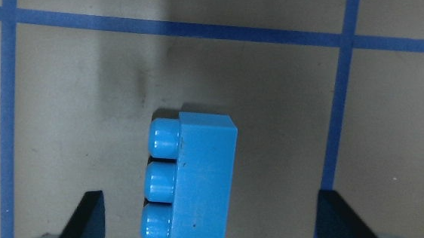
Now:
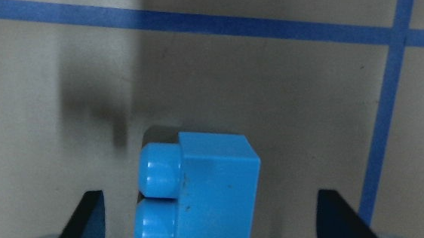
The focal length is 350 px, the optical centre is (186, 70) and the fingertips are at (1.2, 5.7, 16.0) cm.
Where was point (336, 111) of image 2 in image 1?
[300, 98]
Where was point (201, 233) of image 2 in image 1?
[194, 185]
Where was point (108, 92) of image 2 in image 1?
[127, 81]
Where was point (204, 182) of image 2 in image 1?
[196, 145]
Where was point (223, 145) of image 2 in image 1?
[211, 119]
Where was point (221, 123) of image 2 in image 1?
[211, 105]
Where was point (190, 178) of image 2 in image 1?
[186, 142]
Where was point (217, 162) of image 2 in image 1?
[206, 130]
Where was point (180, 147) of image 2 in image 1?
[179, 121]
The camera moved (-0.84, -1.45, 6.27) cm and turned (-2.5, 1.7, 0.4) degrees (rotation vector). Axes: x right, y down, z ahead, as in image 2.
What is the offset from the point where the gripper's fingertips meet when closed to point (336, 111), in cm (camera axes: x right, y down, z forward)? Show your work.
Match in image 1: (300, 98)
Lens distortion: small
Without the rotation = (300, 98) rotated by (2.5, -1.7, -0.4) degrees = (288, 82)
Parallax in x = 288 - 336 = -48 px
Pixels from centre = 288 - 186 = 102 px
Depth = (focal length * move right - pixels from centre * move ahead) / parallax = (350 * (-0.84) - 102 * 6.27) / (-48) = (-294 - 639.54) / (-48) = -933.54 / (-48) = 19.4 cm
Right of the camera = (x - centre x) * depth / focal length = (336 - 186) * 19.4 / 350 = 8.3 cm
Down from the camera = (y - centre y) * depth / focal length = (111 - 70) * 19.4 / 350 = 2.3 cm
Offset = (right, down, depth) - fingertips = (8.3, 2.3, 19.4) - (1.2, 5.7, 16.0) = (7.1, -3.4, 3.4) cm
Between the fingers? no
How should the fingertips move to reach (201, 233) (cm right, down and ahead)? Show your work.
Match in image 1: (194, 185)
Lens distortion: small
Without the rotation = (194, 185) rotated by (2.5, -1.7, -0.4) degrees = (184, 168)
Parallax in y = 168 - 233 = -65 px
Pixels from centre = 168 - 70 = 98 px
Depth = (focal length * move down - pixels from centre * move ahead) / parallax = (350 * (-1.45) - 98 * 6.27) / (-65) = (-507.5 - 614.46) / (-65) = -1121.96 / (-65) = 17.3 cm
Right of the camera = (x - centre x) * depth / focal length = (201 - 186) * 17.3 / 350 = 0.7 cm
Down from the camera = (y - centre y) * depth / focal length = (233 - 70) * 17.3 / 350 = 8.1 cm
Offset = (right, down, depth) - fingertips = (0.7, 8.1, 17.3) - (1.2, 5.7, 16.0) = (-0.5, 2.4, 1.3) cm
Between the fingers? no
